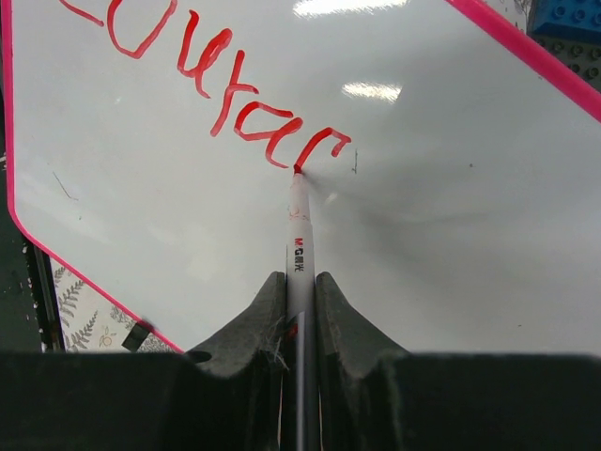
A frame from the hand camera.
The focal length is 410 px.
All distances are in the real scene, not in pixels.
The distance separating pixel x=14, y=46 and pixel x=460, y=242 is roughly 24.4 centimeters.
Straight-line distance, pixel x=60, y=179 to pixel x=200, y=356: 25.0 centimeters.
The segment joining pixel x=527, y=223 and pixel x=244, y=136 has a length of 12.0 centimeters.
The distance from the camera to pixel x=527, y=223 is 14.7 centimeters.
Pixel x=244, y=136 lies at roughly 18.2 centimeters from the camera.
